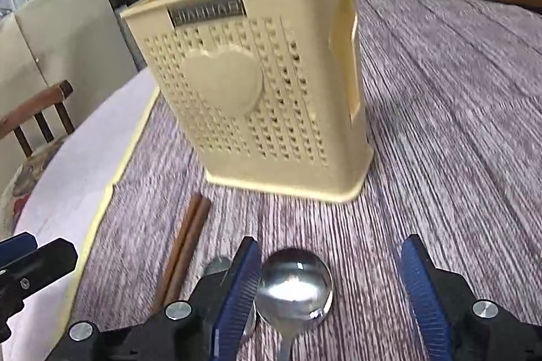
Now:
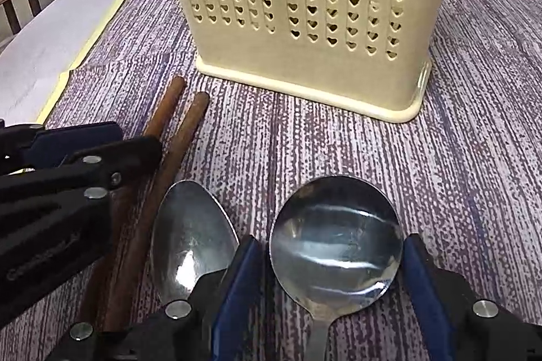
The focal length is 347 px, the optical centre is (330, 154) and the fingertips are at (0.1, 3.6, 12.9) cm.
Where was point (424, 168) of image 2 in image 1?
[361, 233]
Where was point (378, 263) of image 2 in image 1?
[319, 297]
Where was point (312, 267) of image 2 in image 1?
[278, 302]
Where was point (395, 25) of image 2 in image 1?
[319, 142]
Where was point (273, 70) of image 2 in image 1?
[256, 177]
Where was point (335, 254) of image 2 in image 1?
[292, 293]
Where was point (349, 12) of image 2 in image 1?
[290, 137]
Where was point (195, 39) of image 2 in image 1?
[201, 159]
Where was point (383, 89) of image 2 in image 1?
[329, 182]
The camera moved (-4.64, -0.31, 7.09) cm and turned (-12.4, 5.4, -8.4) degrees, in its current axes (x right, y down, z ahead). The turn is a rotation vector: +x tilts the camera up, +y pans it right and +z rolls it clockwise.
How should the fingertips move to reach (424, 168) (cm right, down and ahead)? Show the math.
Same point in image 1: (361, 233)
Lens distortion: small
With the camera's turn undone = (361, 233) rotated by (12.4, -5.4, 8.4) degrees = (322, 158)
Parallax in x = 322 − 424 = -102 px
Pixels from centre = 322 − 330 = -8 px
Depth = (focal length × move right − pixels from centre × move ahead) ÷ parallax = (347 × (-4.64) − (-8) × 7.09) ÷ (-102) = (-1610.08 − (-56.72)) ÷ (-102) = -1553.36 ÷ (-102) = 15.2 cm
Right of the camera = (x − centre x) × depth ÷ focal length = (424 − 330) × 15.2 ÷ 347 = 4.1 cm
Down from the camera = (y − centre y) × depth ÷ focal length = (168 − 154) × 15.2 ÷ 347 = 0.6 cm
From the fingertips = (right, down, depth) − fingertips = (4.1, 0.6, 15.2) − (0.1, 3.6, 12.9) = (4.0, -3.0, 2.3) cm
Between the fingers? no
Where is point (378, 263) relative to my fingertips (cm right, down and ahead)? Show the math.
Same point in image 1: (319, 297)
Lens distortion: small
With the camera's turn undone = (319, 297) rotated by (12.4, -5.4, 8.4) degrees = (273, 211)
Parallax in x = 273 − 378 = -105 px
Pixels from centre = 273 − 330 = -57 px
Depth = (focal length × move right − pixels from centre × move ahead) ÷ parallax = (347 × (-4.64) − (-57) × 7.09) ÷ (-105) = (-1610.08 − (-404.13)) ÷ (-105) = -1205.95 ÷ (-105) = 11.5 cm
Right of the camera ≈ 1.7 cm
Down from the camera ≈ 3.8 cm
From the fingertips = (right, down, depth) − fingertips = (1.7, 3.8, 11.5) − (0.1, 3.6, 12.9) = (1.6, 0.2, -1.4) cm
Between the fingers? yes
